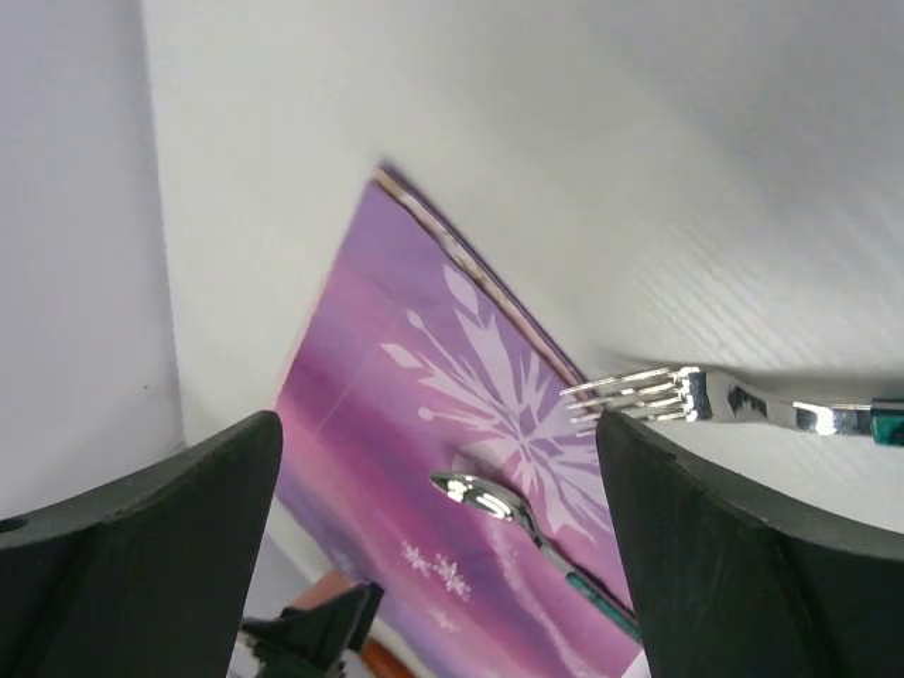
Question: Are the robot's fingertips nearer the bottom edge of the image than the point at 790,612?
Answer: No.

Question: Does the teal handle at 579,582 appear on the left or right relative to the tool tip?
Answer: From what I can see, right.

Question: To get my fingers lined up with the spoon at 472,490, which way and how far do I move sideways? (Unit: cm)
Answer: For the spoon at 472,490: 1.6 cm to the right.

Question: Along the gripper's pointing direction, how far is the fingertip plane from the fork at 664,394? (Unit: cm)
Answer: Estimated 3.6 cm.

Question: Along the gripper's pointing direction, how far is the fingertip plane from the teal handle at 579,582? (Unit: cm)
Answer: Approx. 1.7 cm.

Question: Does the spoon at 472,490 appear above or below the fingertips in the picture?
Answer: The spoon at 472,490 appears below the fingertips in the picture.

